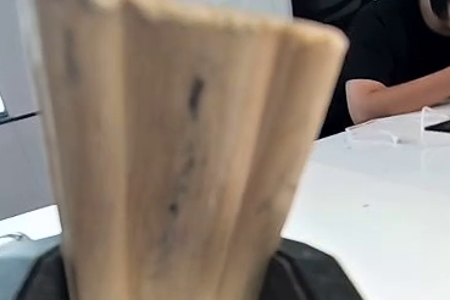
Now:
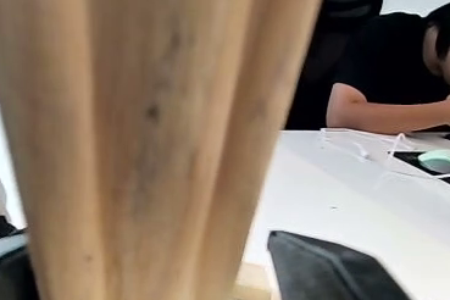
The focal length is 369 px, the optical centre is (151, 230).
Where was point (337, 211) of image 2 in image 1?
[374, 208]
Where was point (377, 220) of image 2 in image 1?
[420, 204]
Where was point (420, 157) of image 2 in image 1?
out of view
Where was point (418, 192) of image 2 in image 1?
out of view
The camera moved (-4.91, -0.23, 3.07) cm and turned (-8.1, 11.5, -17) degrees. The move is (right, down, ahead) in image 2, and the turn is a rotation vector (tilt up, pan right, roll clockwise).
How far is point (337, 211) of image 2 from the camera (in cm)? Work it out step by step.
In image 1: (374, 208)
Lens distortion: small
Without the rotation = (374, 208) rotated by (8.1, -11.5, 17) degrees = (289, 211)
Disparity in x = 289 - 337 = -48 px
Pixels from centre = 289 - 151 = 138 px
Depth = (focal length * move right - pixels from centre * move ahead) / disparity = (369 * (-4.91) - 138 * 3.07) / (-48) = (-1811.79 - 423.66) / (-48) = -2235.45 / (-48) = 46.6 cm
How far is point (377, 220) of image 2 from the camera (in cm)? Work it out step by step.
In image 1: (420, 204)
Lens distortion: small
Without the rotation = (420, 204) rotated by (8.1, -11.5, 17) degrees = (325, 219)
Disparity in x = 325 - 377 = -52 px
Pixels from centre = 325 - 151 = 174 px
Depth = (focal length * move right - pixels from centre * move ahead) / disparity = (369 * (-4.91) - 174 * 3.07) / (-52) = (-1811.79 - 534.18) / (-52) = -2345.97 / (-52) = 45.1 cm
